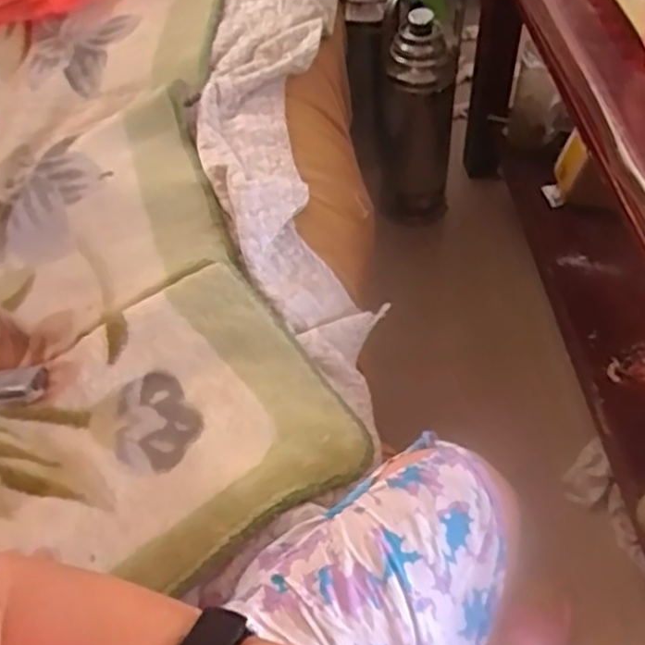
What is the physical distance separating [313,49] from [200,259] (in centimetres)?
31.7

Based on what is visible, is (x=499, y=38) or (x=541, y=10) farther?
(x=499, y=38)

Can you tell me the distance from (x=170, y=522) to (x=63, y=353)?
0.209m

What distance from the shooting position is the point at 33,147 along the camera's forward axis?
0.838 metres

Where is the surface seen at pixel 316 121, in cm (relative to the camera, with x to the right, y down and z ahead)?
(-0.6, -22.8, 86.2)

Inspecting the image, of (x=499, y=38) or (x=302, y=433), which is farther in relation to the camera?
(x=499, y=38)

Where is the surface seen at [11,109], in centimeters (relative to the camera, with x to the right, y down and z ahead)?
(-36.0, -24.5, 88.3)

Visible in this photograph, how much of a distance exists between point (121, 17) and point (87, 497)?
629 millimetres

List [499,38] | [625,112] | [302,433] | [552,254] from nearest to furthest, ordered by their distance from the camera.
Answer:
[302,433]
[625,112]
[552,254]
[499,38]

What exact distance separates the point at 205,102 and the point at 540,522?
685 mm

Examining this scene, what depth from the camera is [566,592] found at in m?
0.932

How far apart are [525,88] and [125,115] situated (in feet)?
2.276

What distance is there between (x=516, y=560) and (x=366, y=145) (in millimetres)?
776

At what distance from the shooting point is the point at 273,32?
922 millimetres

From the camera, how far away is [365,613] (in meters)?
0.474

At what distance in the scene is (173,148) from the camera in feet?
2.594

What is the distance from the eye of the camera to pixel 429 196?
1319mm

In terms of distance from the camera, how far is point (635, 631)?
0.857 metres

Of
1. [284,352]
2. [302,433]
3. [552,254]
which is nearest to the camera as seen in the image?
[302,433]

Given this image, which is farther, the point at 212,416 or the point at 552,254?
the point at 552,254

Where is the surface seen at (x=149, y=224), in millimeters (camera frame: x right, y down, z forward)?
(-168, -94, 733)

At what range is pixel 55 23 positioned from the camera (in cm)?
97.2

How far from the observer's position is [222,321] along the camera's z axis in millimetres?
674
